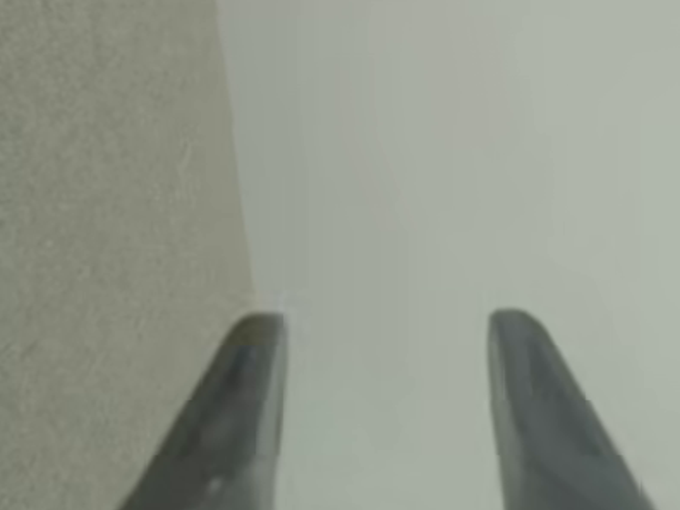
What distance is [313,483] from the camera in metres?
0.886

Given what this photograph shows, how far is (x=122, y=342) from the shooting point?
0.931ft

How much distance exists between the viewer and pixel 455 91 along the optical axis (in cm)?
61.9

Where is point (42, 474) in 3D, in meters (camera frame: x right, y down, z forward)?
(-0.082, 0.061, 0.236)

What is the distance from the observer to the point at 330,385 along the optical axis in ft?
2.641

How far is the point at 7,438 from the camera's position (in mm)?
220

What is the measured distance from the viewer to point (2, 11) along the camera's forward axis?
0.206 meters

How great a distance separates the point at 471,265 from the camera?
2.296 feet

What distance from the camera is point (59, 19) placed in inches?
9.22

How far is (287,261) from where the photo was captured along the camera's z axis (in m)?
0.731

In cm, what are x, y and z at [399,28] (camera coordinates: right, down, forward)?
(4.2, -16.1, 60.1)

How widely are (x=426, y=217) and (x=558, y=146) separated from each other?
0.399ft

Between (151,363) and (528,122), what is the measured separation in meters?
0.398

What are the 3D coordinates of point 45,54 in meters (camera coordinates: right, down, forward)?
(-0.077, -0.053, 0.228)
